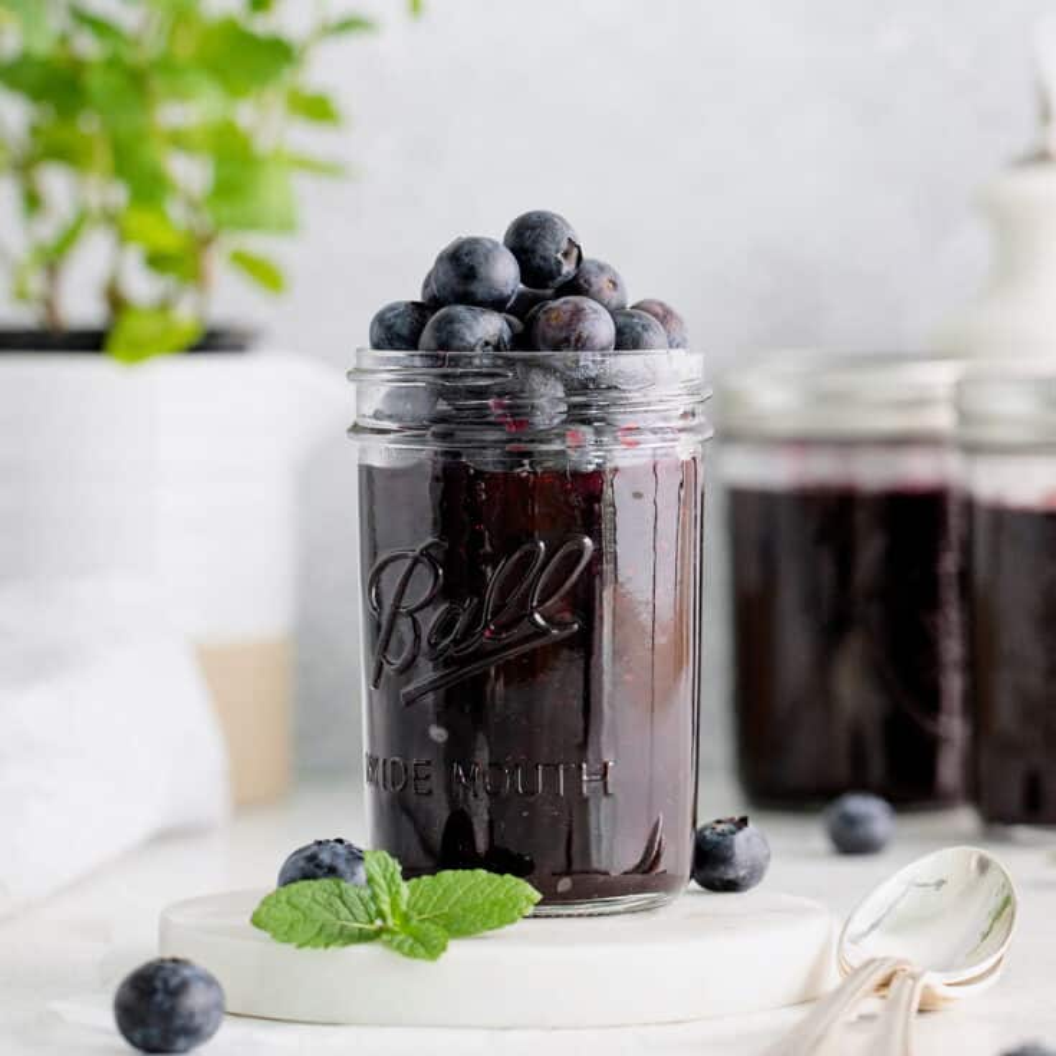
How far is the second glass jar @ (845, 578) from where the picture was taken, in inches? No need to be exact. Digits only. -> 34
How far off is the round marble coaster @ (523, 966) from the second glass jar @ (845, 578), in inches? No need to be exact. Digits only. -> 11
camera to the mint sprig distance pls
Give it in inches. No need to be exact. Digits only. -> 25
